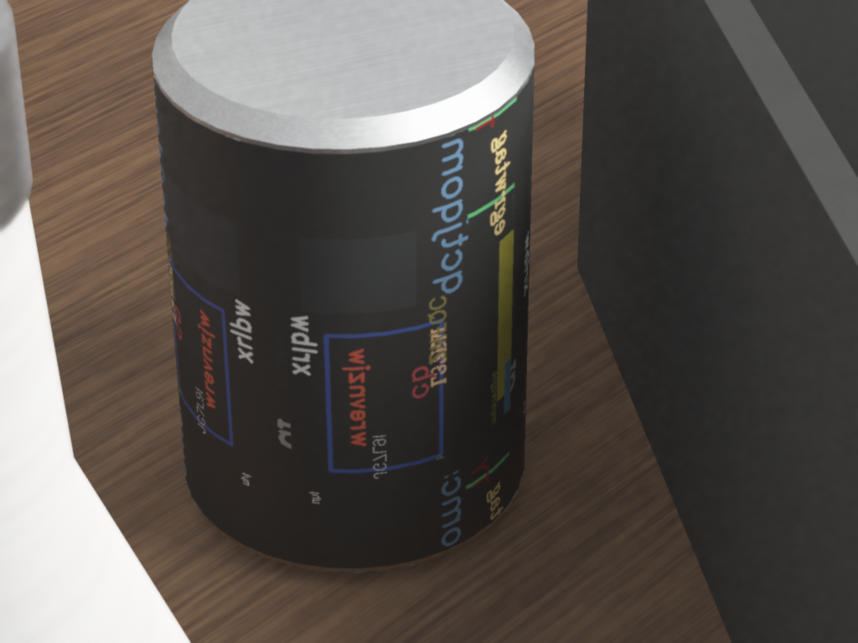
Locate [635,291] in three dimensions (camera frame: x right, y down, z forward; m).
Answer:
(0.046, -0.007, 0.538)

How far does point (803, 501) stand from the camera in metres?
0.429

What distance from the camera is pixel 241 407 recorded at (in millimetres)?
484

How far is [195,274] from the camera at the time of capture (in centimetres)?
47.5

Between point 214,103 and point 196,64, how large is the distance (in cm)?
1.3

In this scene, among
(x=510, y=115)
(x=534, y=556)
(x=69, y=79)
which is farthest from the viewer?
(x=69, y=79)

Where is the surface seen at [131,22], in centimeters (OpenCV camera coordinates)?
(-8.6, -8.6, 70.0)

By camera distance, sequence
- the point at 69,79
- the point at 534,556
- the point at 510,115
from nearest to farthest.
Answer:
1. the point at 510,115
2. the point at 534,556
3. the point at 69,79

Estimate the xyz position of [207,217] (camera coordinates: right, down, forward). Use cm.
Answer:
(-4.2, -2.0, 46.2)

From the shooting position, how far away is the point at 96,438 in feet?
1.784

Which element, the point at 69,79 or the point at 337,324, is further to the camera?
the point at 69,79

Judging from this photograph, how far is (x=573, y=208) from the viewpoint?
0.619m

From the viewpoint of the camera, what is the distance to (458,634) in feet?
1.613

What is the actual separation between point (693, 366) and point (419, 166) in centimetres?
8.2

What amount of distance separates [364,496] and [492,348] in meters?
0.039

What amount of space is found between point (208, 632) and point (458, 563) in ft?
0.180

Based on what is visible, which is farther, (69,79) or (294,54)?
(69,79)

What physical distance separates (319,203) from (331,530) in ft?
0.260

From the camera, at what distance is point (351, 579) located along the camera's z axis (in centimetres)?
50.5

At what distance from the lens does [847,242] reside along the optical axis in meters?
0.391

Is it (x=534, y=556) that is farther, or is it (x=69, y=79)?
(x=69, y=79)

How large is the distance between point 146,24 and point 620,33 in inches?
8.37

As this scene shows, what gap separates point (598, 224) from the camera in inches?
22.36
